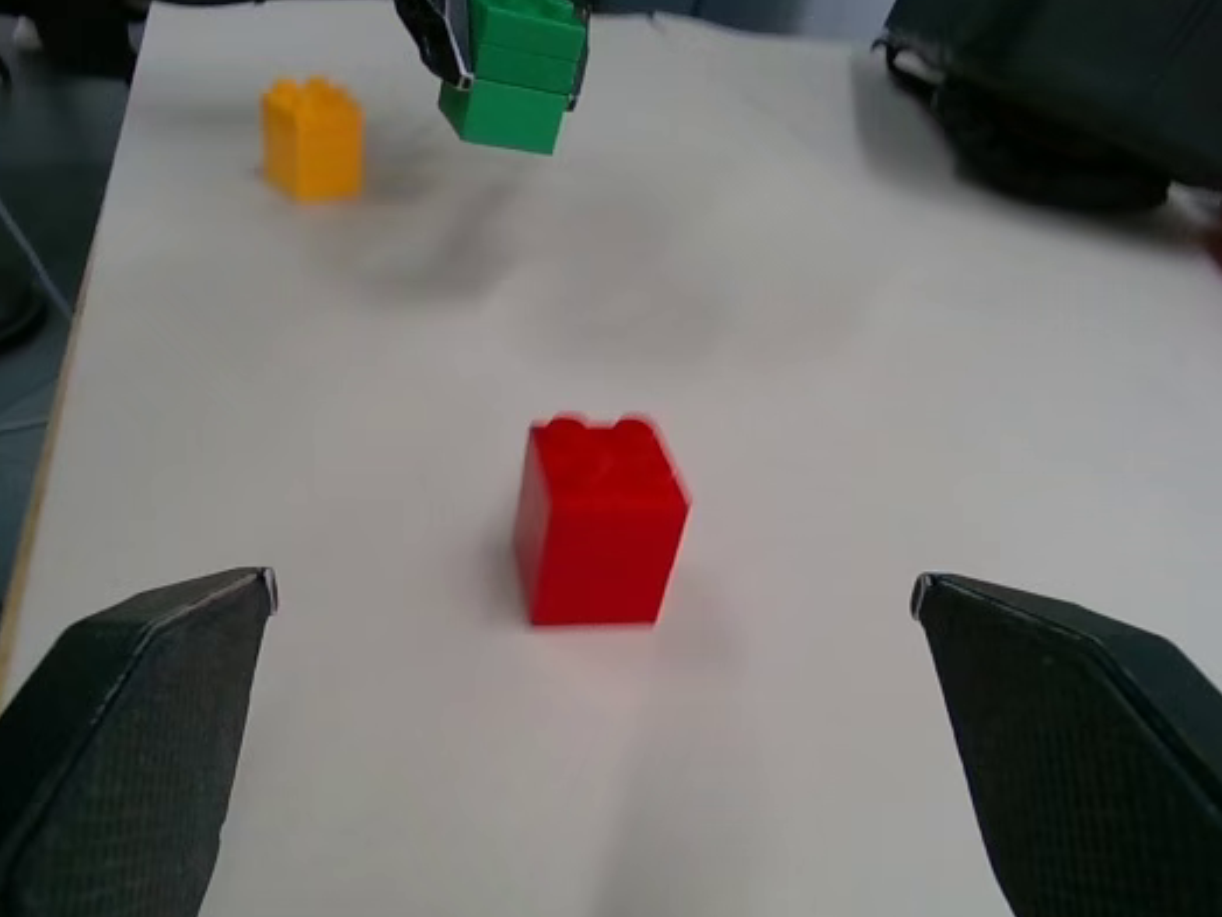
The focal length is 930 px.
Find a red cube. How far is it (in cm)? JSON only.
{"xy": [602, 512], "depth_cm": 19.5}
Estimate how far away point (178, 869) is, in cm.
7.4
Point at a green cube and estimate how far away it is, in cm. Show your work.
Pixel: (497, 115)
Edge pixels: (438, 104), (560, 125)
Apparent size = sqrt((560 - 438)^2 + (125 - 104)^2) = 124 px
Actual size: about 4.0 cm
Depth = focal length * actual size / apparent size = 930 * 4.0 / 124 = 30.0 cm
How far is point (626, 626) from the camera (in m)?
0.220
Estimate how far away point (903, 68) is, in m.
0.680
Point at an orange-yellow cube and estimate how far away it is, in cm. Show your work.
Pixel: (311, 122)
Edge pixels: (312, 80), (312, 199)
Apparent size = 199 - 80 = 119 px
Actual size: about 4.5 cm
Depth = focal length * actual size / apparent size = 930 * 4.5 / 119 = 35.2 cm
